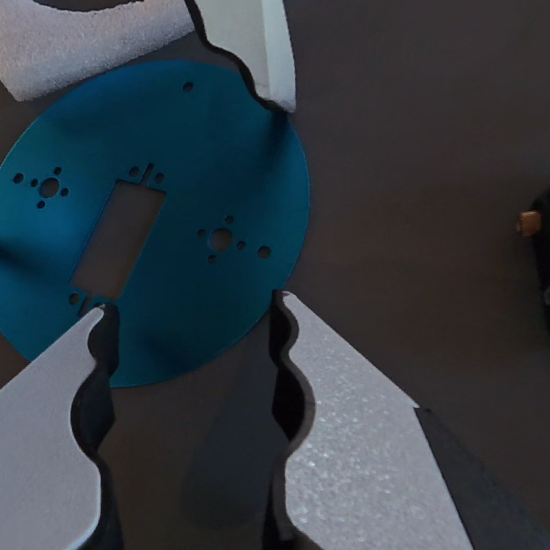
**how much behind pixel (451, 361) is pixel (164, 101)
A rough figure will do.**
5 cm.

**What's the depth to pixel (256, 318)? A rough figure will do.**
15 cm.

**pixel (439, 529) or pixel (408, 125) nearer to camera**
Pixel (439, 529).

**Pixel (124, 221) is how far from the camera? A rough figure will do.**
17 cm.

